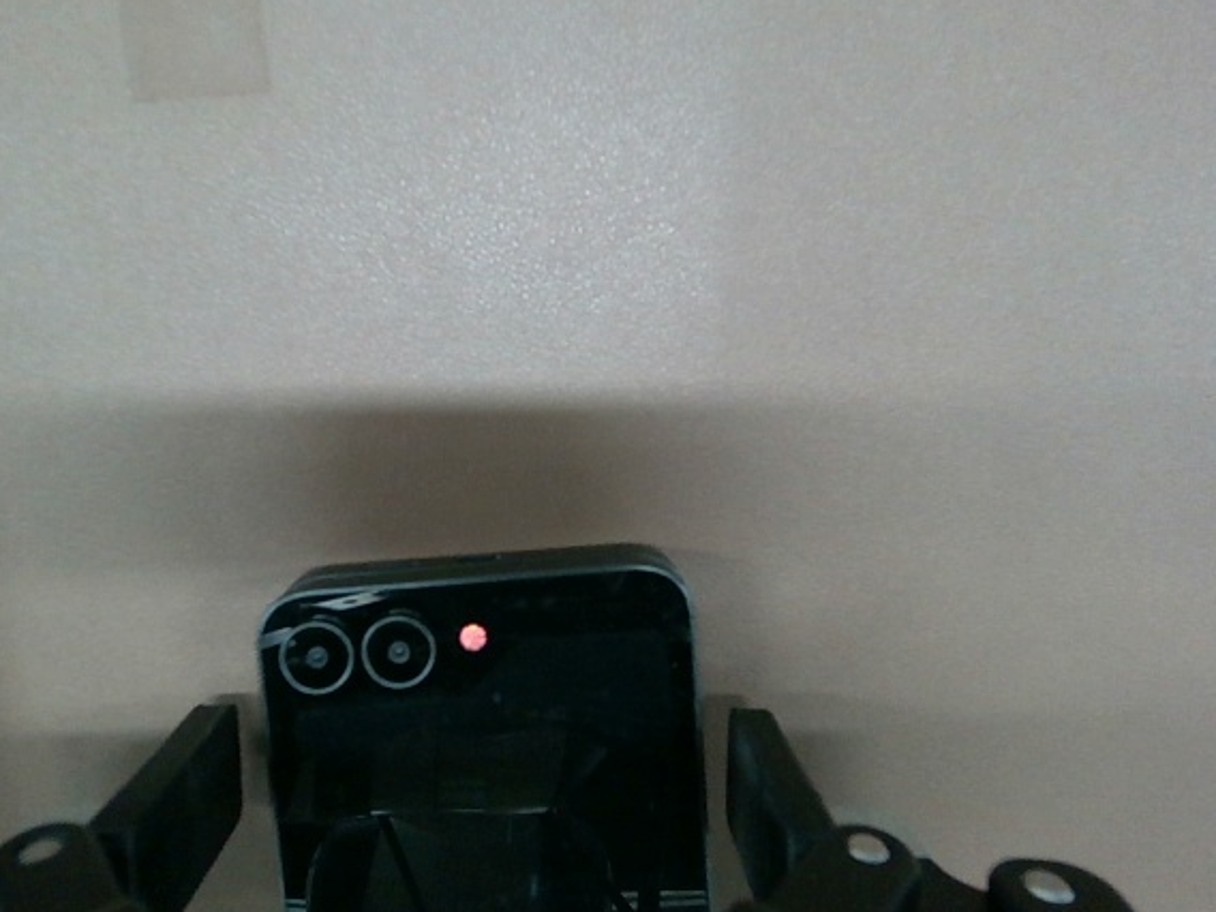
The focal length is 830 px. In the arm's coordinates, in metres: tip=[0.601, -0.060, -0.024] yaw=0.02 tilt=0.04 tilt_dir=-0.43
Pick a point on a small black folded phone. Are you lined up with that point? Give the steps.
Small black folded phone: at (480, 716)
Where the gripper would land: (485, 727)
Error right in the picture ≈ 0.000 m
Error up in the picture ≈ 0.018 m
Picture right, in the arm's axes = (cos(yaw), sin(yaw)) = (cos(0.02), sin(0.02)) = (1.000, 0.020)
Picture up, in the arm's axes = (-sin(yaw), cos(yaw)) = (-0.020, 1.000)
Move = error right × picture right + error up × picture up = 0.000 × (1.000, 0.020) + 0.018 × (-0.020, 1.000) = (0.000, 0.018) m
Goal = tip + move = (0.601, -0.060) + (0.000, 0.018) = (0.601, -0.042) m
Distance to move = √(0.000² + 0.018²) = 0.018 m
Lined up (within 0.02 m)? 0.018 < 0.02, so yes
